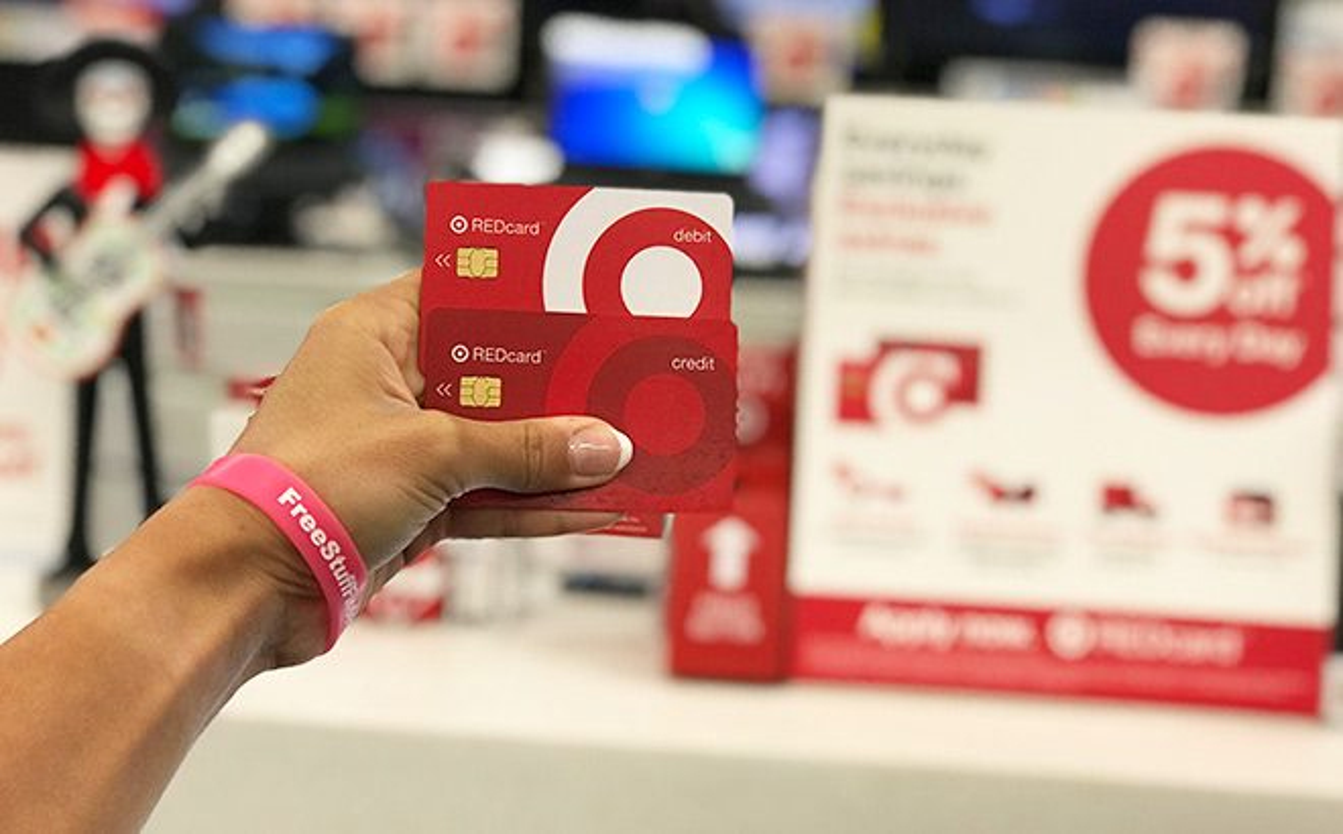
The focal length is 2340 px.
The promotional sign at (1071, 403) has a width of 10 inches.
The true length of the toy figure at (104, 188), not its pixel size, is 10 inches.
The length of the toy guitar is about 6 inches.
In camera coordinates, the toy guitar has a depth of 44 inches.
